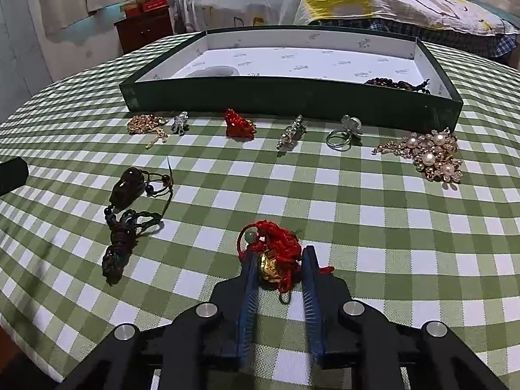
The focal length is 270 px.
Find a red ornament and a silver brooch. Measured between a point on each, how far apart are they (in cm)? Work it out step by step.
Red ornament: pixel (240, 127), depth ≈ 20.4 cm
Silver brooch: pixel (292, 133), depth ≈ 20.0 cm
Offset in the image plane ≈ 4.0 cm
Depth offset = 20.4 - 20.0 = 0.4 cm
Distance = sqrt(offset in the image plane^2 + depth offset^2) = sqrt(4.0^2 + 0.4^2) = 4.0 cm
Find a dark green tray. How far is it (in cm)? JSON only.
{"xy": [288, 97], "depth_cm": 21.3}
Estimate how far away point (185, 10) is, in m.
1.64
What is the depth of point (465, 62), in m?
0.36
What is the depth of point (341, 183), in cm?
17.0
